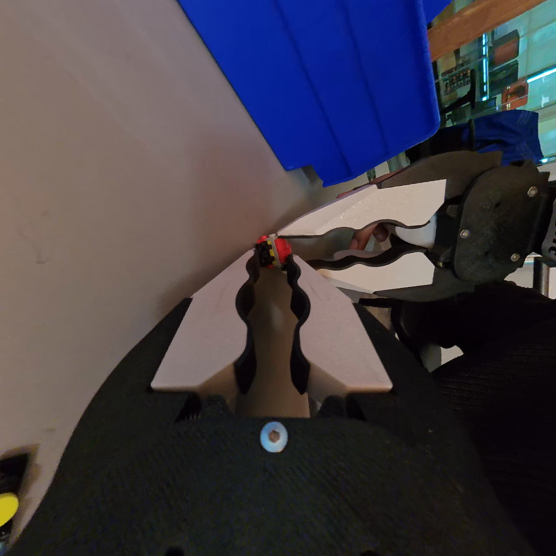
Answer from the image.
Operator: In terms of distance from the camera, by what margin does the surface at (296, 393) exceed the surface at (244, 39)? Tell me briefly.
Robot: Close to 6.8 cm.
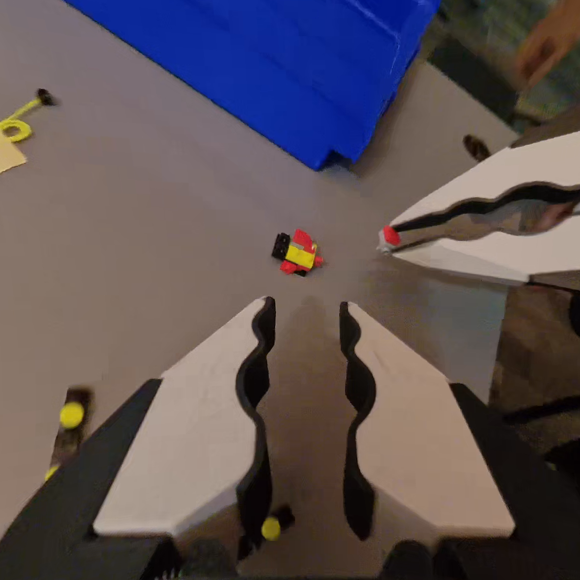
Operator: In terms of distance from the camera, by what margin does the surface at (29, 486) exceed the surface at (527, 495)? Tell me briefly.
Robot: Close to 8.7 cm.
